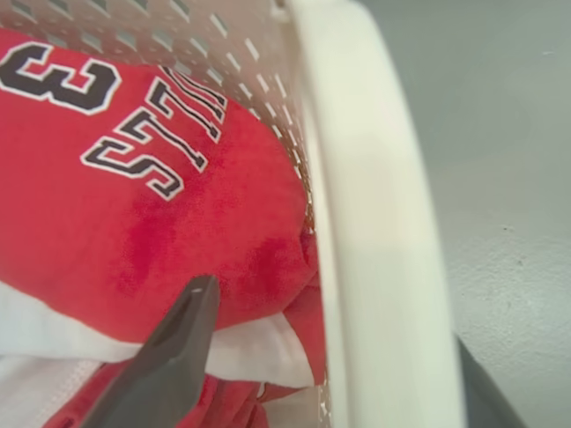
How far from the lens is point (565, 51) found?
18.3 cm

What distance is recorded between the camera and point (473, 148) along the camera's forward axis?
7.25 inches

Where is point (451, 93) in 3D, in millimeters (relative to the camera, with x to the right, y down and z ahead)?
(71, -51, 191)

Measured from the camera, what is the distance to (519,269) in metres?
0.170

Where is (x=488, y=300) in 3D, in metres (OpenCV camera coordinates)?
(0.083, 0.035, 0.170)

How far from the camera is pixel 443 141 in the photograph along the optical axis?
0.616 feet

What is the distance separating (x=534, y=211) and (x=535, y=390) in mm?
73

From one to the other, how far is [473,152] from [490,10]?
6.3 cm

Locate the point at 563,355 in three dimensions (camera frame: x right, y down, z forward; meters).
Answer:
(0.111, 0.056, 0.159)

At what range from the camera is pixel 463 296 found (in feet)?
0.568

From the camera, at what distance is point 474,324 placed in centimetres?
17.0

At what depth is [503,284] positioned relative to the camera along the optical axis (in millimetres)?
170

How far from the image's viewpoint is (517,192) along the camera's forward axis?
176 millimetres

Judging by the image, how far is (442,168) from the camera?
7.31 inches
